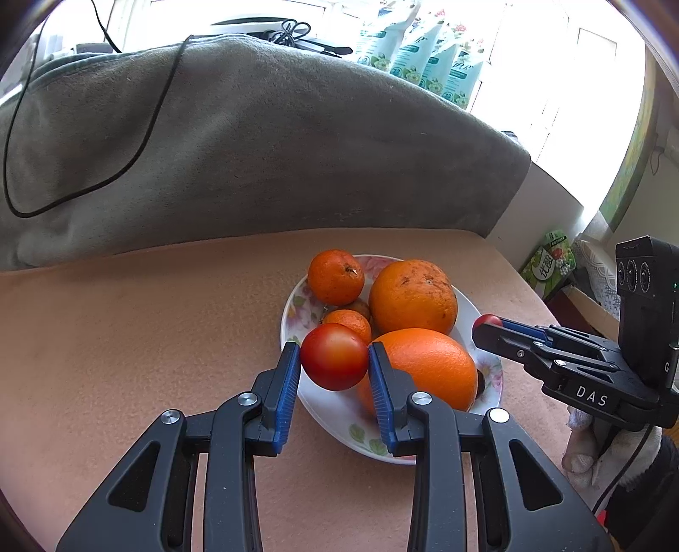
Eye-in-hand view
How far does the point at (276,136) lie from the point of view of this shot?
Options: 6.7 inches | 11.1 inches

6.7 inches

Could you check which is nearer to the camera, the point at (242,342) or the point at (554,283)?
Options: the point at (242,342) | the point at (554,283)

the point at (242,342)

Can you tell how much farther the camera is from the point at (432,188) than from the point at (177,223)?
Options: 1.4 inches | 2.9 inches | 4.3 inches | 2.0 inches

4.3 inches

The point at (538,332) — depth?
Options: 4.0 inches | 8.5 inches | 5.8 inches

5.8 inches

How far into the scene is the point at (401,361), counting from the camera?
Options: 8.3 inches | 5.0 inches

5.0 inches

